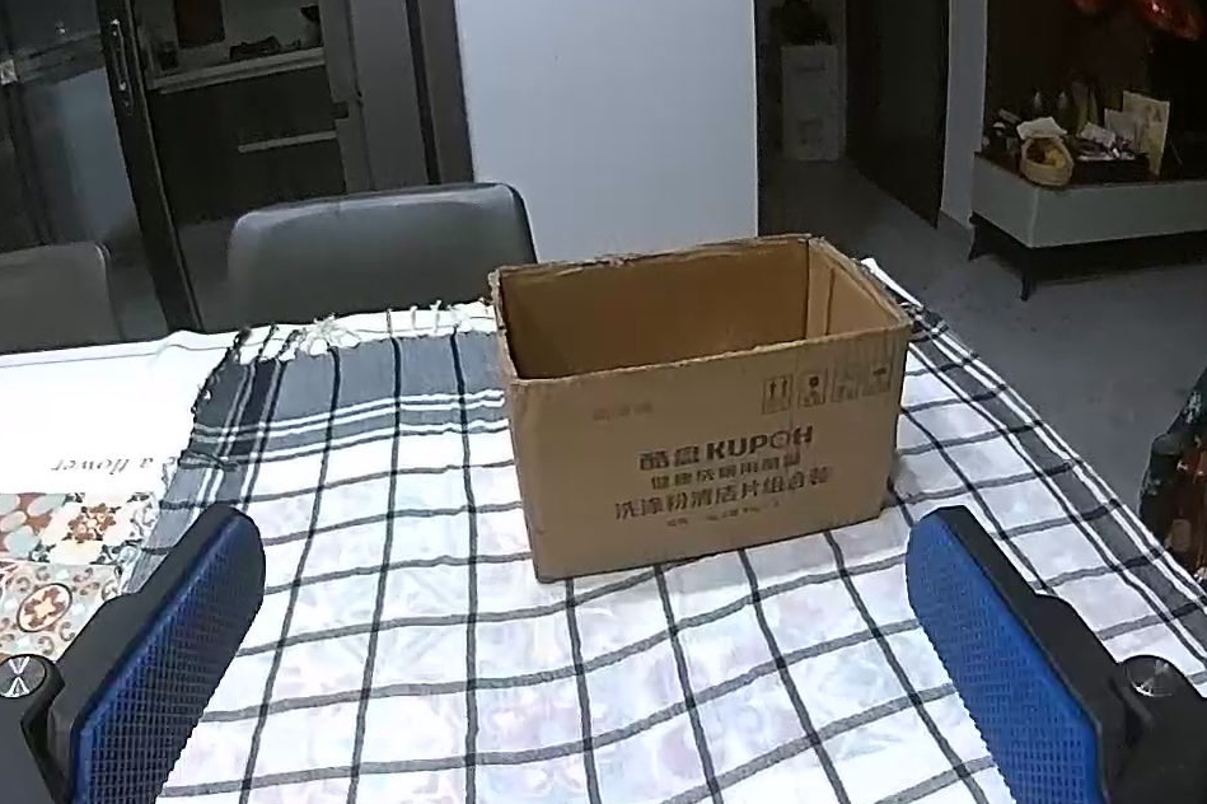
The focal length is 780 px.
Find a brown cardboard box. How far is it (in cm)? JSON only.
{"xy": [710, 398], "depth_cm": 40.9}
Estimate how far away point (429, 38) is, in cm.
142.6
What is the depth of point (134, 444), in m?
0.614
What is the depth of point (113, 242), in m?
1.621
